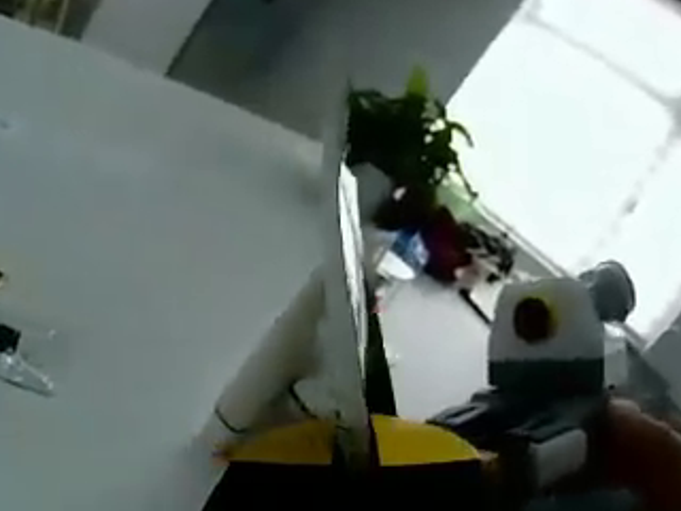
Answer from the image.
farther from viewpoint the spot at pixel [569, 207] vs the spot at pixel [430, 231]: spot at pixel [569, 207]
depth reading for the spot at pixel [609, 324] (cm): 22.4
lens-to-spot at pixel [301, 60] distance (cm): 283.1
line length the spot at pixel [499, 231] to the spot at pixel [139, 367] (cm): 159.8
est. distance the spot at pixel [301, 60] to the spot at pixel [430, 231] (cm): 220.5
